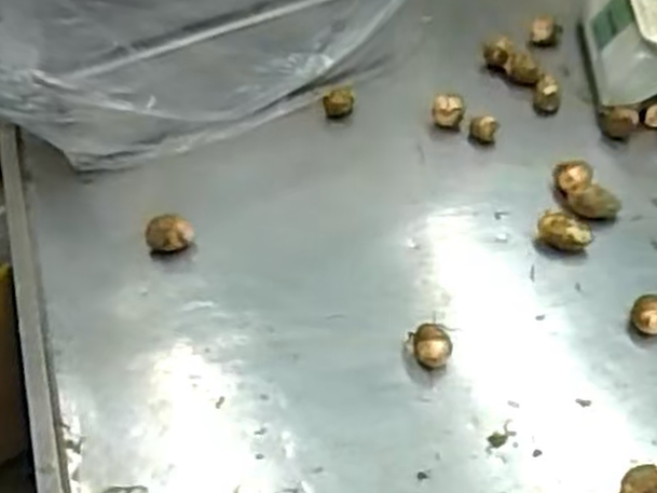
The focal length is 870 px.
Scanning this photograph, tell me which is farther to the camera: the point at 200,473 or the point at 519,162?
the point at 519,162

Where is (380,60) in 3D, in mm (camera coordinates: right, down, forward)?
(64, -228, 1099)

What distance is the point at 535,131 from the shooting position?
41.06 inches

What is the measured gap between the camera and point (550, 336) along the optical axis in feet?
2.703

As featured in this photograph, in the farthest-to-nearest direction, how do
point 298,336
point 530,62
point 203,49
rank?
point 530,62
point 203,49
point 298,336

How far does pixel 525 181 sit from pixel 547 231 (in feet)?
0.305

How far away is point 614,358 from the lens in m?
0.806

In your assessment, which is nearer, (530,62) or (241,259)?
(241,259)

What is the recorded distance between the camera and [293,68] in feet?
3.363

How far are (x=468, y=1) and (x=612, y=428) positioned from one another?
66.6 cm

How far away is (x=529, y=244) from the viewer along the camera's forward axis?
908mm

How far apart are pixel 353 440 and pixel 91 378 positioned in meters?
0.251

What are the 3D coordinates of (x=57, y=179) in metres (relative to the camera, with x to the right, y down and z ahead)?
(-0.316, -0.077, 1.009)

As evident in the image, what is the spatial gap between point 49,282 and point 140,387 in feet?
0.556

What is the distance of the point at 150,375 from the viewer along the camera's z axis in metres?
0.796

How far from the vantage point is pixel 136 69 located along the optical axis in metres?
0.918

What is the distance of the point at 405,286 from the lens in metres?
0.866

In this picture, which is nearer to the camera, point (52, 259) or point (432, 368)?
point (432, 368)

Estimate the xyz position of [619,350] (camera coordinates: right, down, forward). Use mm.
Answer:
(273, 98, 814)

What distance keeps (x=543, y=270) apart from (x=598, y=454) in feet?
0.708

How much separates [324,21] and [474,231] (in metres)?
0.302

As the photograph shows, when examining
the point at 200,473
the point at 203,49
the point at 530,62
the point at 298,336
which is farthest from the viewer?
the point at 530,62

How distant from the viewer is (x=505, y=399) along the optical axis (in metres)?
0.773
